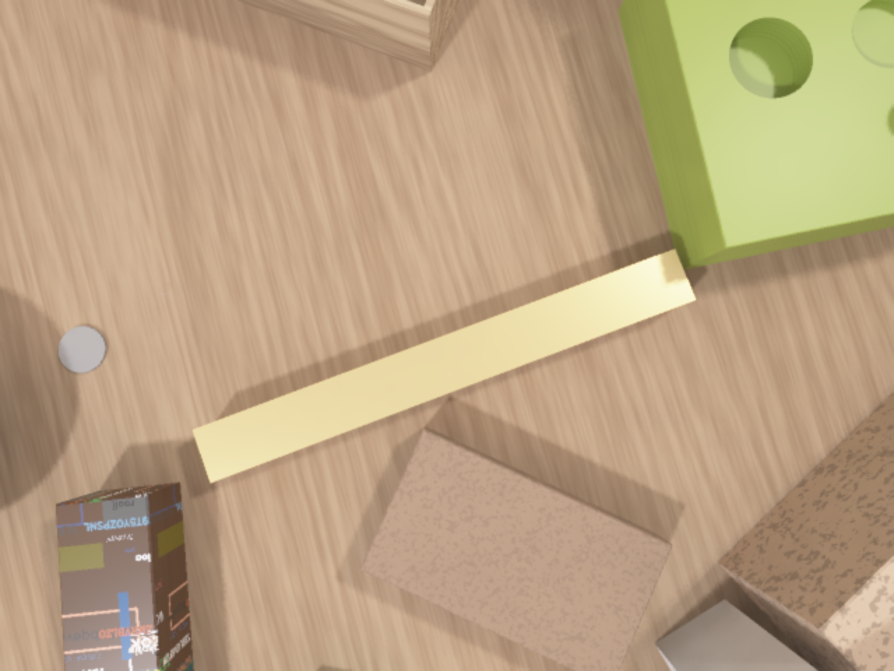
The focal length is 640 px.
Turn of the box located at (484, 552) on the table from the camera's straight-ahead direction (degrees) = 66°
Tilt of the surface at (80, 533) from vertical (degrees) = 90°
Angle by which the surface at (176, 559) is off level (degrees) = 90°
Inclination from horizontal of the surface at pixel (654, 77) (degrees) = 90°
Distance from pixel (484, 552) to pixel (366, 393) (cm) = 9 centimeters
